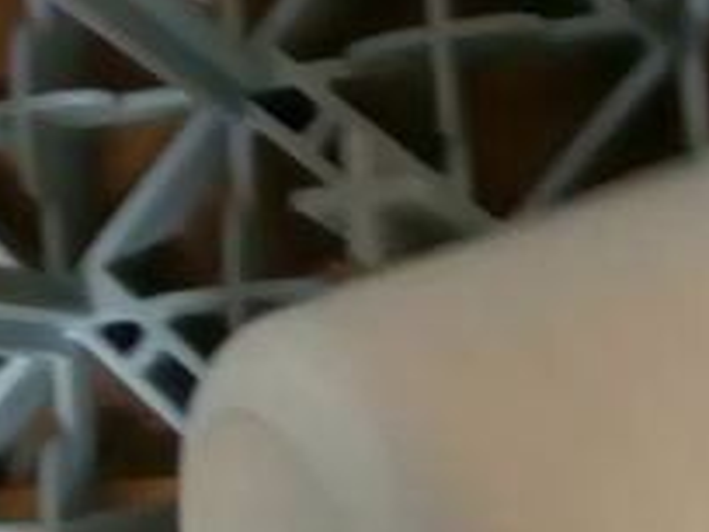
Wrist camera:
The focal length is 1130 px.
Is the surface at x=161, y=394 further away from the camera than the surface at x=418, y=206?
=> yes
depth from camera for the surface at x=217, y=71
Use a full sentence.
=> Relative to the camera, the surface at x=217, y=71 sits at a depth of 18.3 cm.
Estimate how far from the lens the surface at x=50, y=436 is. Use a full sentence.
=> The z-distance from the camera to the surface at x=50, y=436 is 20.5 cm.
